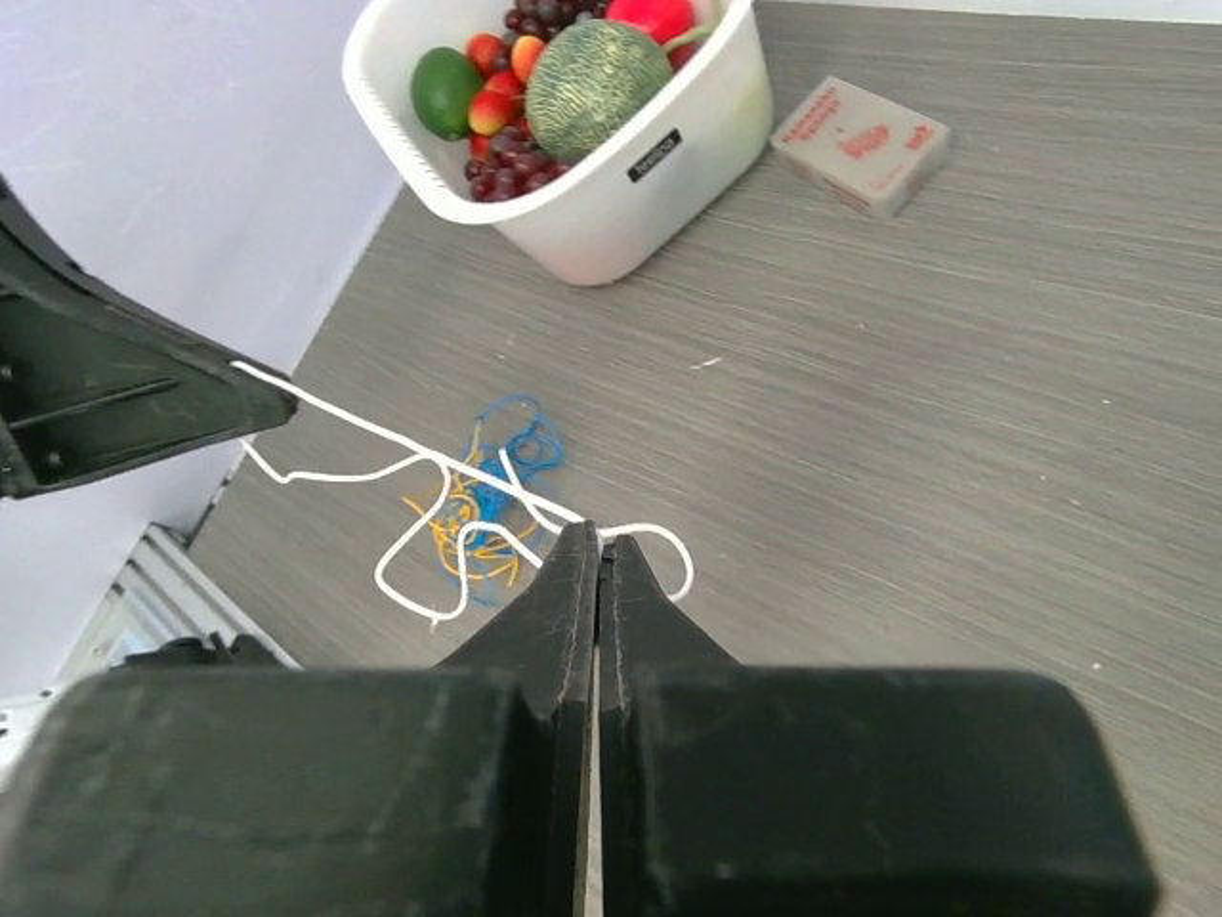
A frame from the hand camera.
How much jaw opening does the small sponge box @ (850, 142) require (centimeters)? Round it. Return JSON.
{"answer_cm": 7}
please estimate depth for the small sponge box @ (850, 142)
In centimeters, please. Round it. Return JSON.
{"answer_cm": 53}
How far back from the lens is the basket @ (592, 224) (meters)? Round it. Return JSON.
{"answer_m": 0.53}
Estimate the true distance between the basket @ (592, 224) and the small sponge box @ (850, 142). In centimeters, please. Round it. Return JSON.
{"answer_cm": 19}
